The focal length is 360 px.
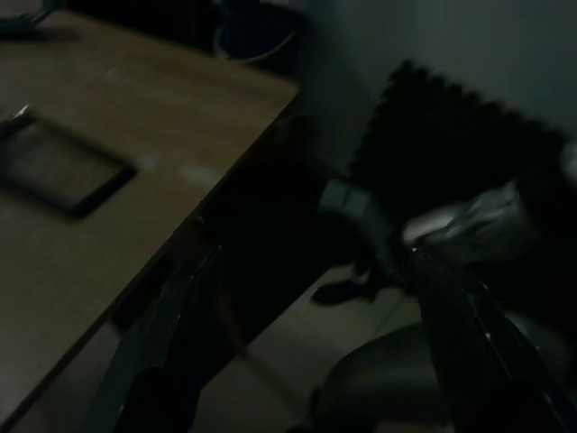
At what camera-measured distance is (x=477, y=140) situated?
845 millimetres

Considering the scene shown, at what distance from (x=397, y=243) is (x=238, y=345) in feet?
2.10

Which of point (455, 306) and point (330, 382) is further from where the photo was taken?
point (330, 382)

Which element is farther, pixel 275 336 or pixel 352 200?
pixel 275 336

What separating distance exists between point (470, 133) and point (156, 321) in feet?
3.04

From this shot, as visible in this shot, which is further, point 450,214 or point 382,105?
point 382,105

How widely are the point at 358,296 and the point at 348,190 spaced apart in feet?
0.37

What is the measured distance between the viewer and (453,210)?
341mm

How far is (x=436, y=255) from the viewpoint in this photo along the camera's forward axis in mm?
98

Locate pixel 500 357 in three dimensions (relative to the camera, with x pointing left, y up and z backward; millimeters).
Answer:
(-40, -27, -67)

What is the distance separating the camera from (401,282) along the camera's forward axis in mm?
363

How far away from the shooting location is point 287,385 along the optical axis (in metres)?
0.85

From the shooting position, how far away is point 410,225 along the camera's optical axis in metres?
0.36

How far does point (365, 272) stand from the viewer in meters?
0.38

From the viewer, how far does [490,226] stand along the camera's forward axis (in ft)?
1.01

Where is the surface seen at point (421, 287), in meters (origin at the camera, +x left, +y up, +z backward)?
(-0.038, -0.020, -0.102)

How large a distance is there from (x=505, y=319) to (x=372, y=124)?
37.43 inches

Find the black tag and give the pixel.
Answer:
[55,170]
